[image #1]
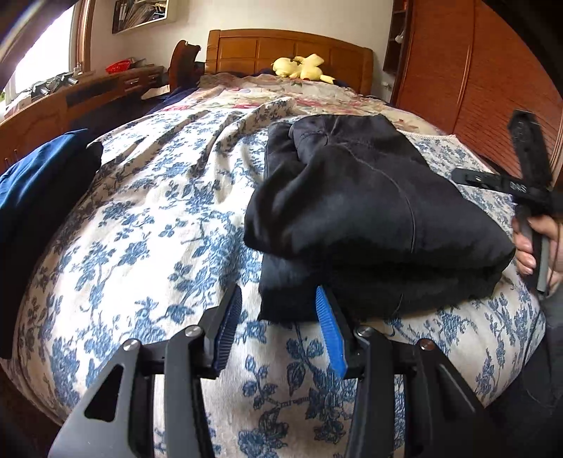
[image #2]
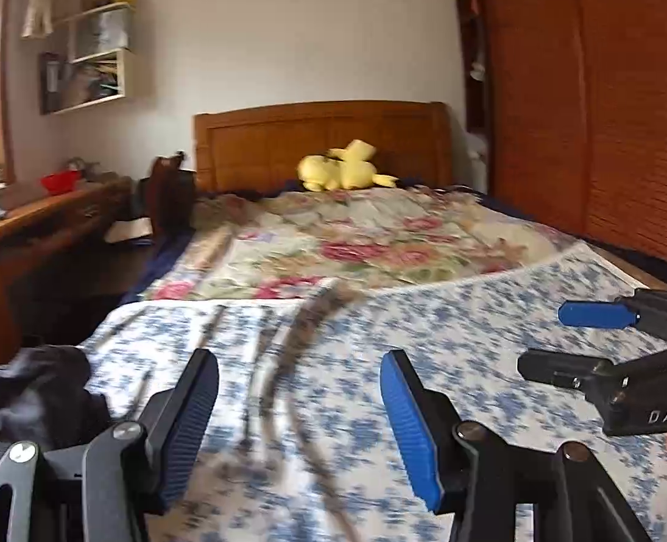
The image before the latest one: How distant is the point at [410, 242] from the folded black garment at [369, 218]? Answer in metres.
approximately 0.028m

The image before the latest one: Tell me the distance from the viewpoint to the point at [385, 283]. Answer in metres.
approximately 0.118m

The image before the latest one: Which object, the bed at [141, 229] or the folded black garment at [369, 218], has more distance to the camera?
the bed

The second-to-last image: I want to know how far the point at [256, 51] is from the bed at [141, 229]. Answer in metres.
approximately 1.839m

